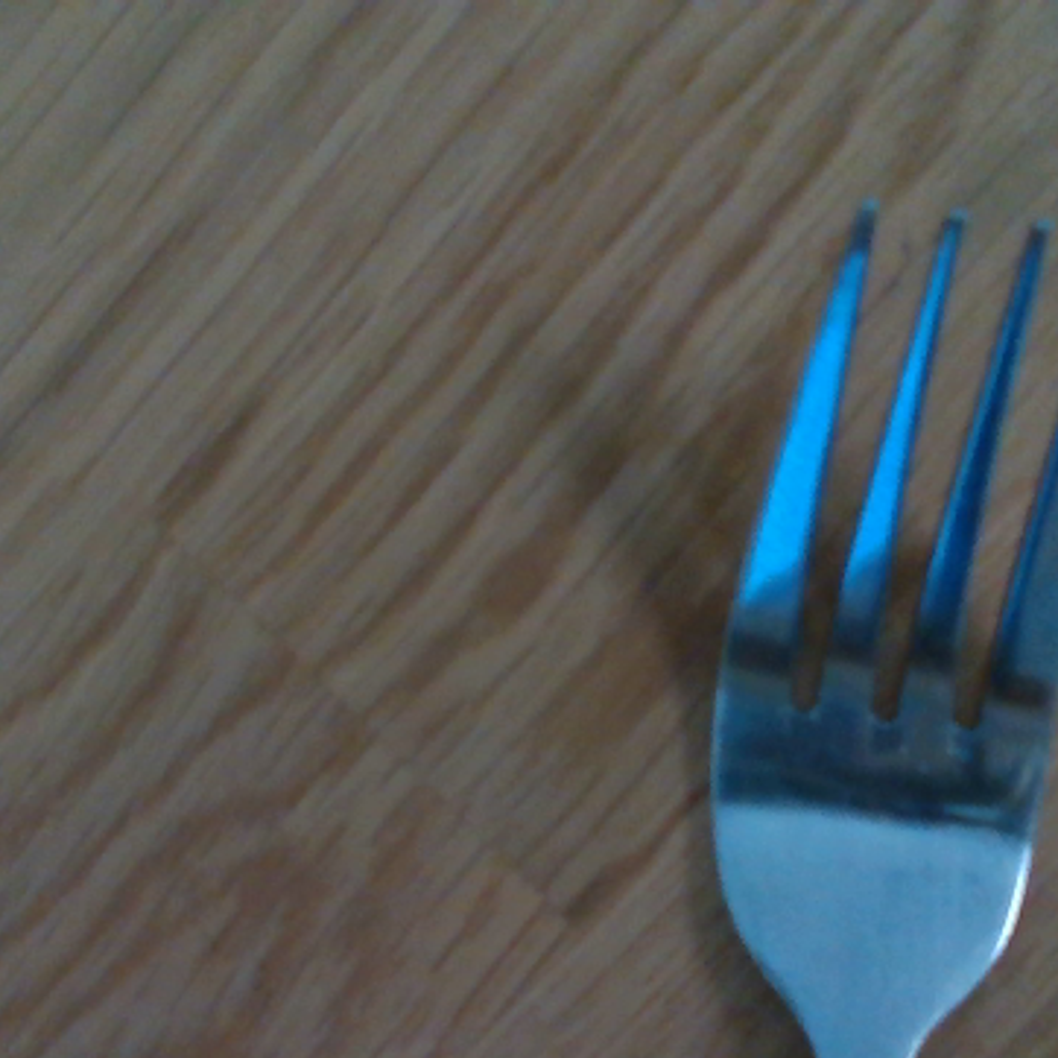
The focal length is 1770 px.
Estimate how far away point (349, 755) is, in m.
0.15
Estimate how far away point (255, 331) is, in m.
0.15
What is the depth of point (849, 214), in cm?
15.3
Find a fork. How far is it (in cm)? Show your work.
Position in the image: (875, 834)
Endpoints: (713, 772), (1032, 830)
Apparent size = sqrt((1032 - 713)^2 + (830 - 772)^2) = 324 px
True size: about 2.7 cm
Distance = focal length * true size / apparent size = 1770 * 2.7 / 324 = 14.8 cm
